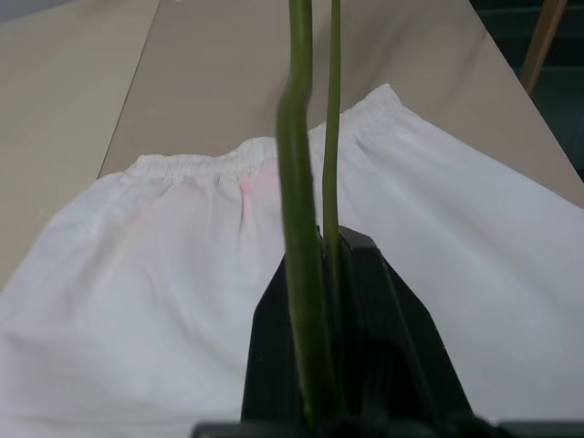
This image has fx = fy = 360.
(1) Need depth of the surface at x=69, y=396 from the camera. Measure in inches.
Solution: 9
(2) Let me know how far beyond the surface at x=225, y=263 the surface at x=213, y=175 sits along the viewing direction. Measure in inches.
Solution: 2
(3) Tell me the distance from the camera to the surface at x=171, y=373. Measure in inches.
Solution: 9
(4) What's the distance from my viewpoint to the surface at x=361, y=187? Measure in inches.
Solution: 10
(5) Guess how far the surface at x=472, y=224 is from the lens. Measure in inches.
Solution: 9
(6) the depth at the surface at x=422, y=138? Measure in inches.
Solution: 11
